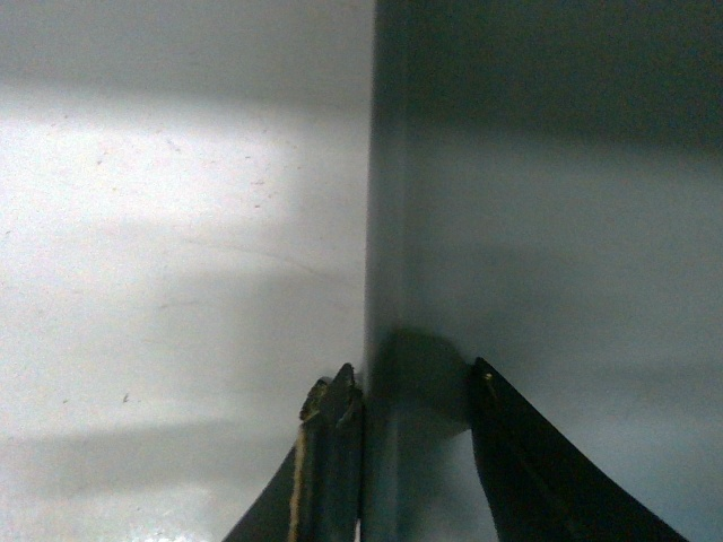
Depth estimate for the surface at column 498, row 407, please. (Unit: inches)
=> roughly 3.2 inches
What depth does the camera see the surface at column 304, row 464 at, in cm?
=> roughly 6.8 centimetres
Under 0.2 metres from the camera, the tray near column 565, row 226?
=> yes
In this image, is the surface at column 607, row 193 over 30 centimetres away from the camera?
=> no
